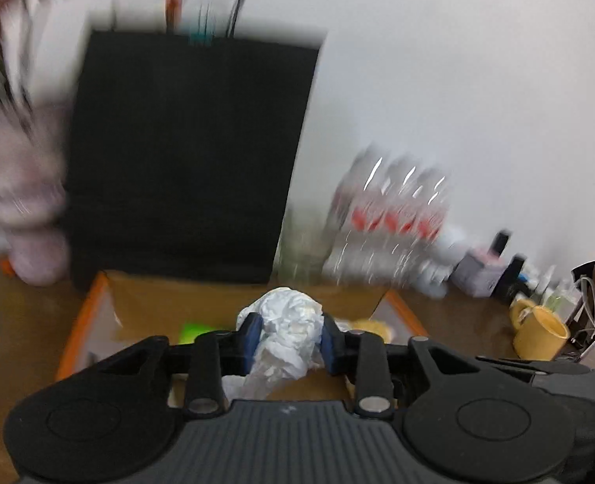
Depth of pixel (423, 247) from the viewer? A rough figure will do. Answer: About 48 centimetres.
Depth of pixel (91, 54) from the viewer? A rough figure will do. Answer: About 19 centimetres.
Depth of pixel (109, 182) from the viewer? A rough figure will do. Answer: About 26 centimetres.
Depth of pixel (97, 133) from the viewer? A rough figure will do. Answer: About 23 centimetres.
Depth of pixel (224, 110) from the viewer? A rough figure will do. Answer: About 26 centimetres.
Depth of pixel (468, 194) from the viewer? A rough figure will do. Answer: About 51 centimetres.
